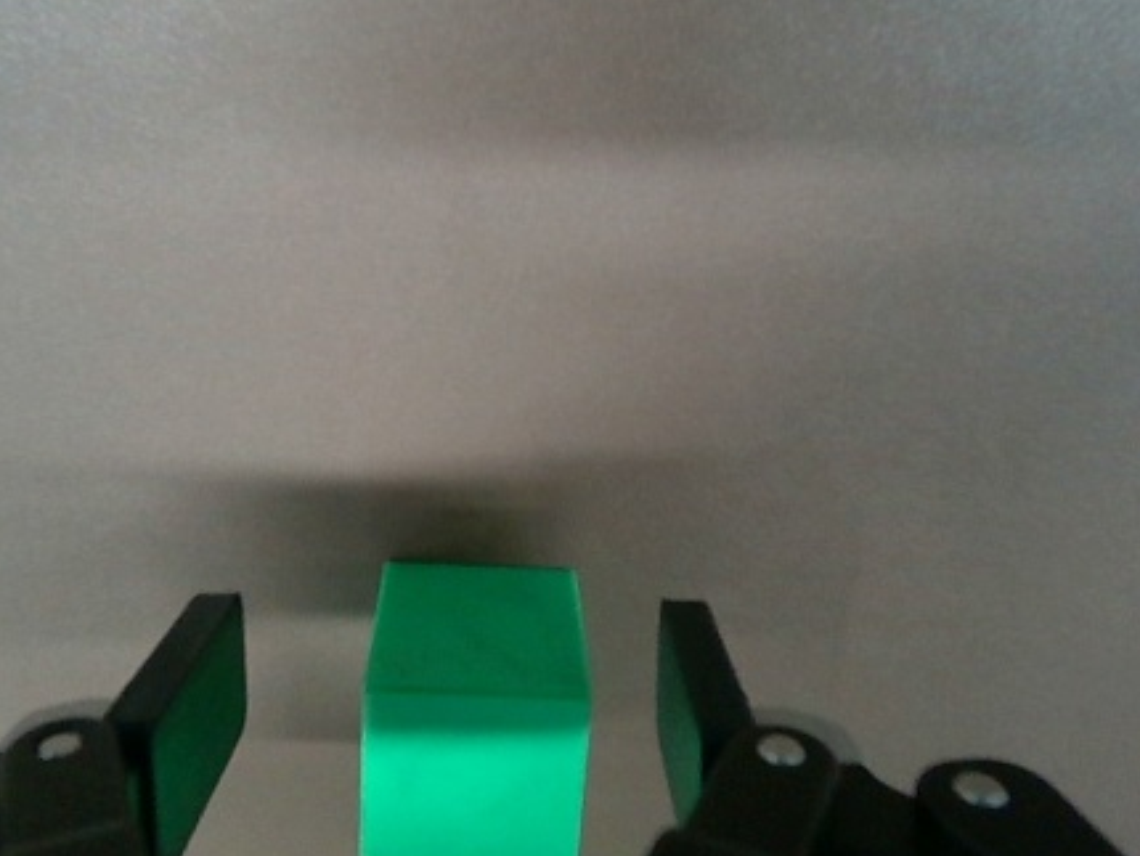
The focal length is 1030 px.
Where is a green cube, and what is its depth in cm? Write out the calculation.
Position in the image: (475, 714)
Endpoints: (361, 713), (589, 720)
Apparent size = √((589 - 361)² + (720 - 713)²) = 228 px
True size ≈ 3.2 cm
Depth = focal length · true size / apparent size = 1030 · 3.2 / 228 = 14.5 cm
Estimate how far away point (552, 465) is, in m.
0.173
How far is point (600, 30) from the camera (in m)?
0.153
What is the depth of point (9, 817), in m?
0.100
